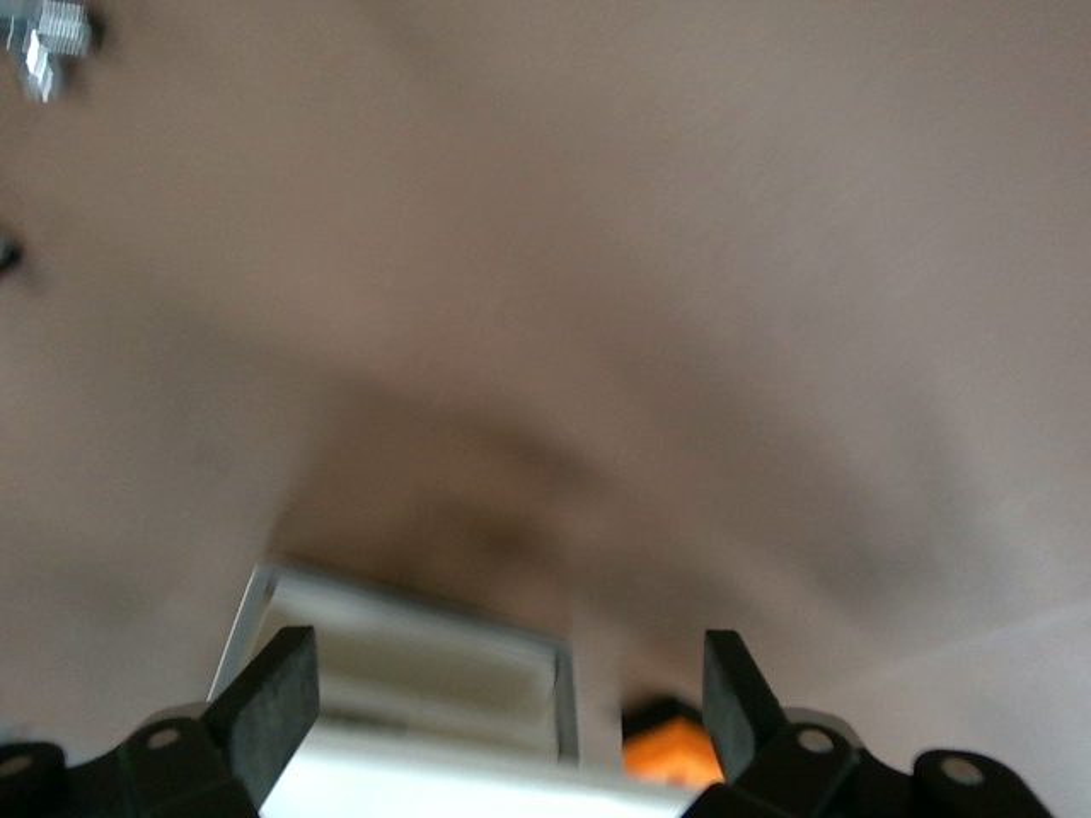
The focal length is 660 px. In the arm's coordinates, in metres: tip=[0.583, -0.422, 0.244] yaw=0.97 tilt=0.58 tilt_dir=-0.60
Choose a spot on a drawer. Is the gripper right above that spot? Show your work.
Drawer: at (409, 673)
Spot straight below the gripper: (525, 248)
Offset right in the image ≈ -0.116 m
Offset up in the image ≈ -0.374 m
Image right, in the arm's axes = (cos(yaw), sin(yaw)) = (cos(0.97), sin(0.97)) = (0.565, 0.825)
Image up, in the arm's axes = (-sin(yaw), cos(yaw)) = (-0.825, 0.565)
Move = offset right × image right + offset up × image up = -0.116 × (0.565, 0.825) + (-0.374) × (-0.825, 0.565) = (0.243, -0.307) m
New position = tip + move = (0.583, -0.422) + (0.243, -0.307) = (0.826, -0.729) m
Length of the move = √(0.243² + (-0.307)²) = 0.392 m
Lined up (within 0.02 m)? 0.392 ≥ 0.02, so no
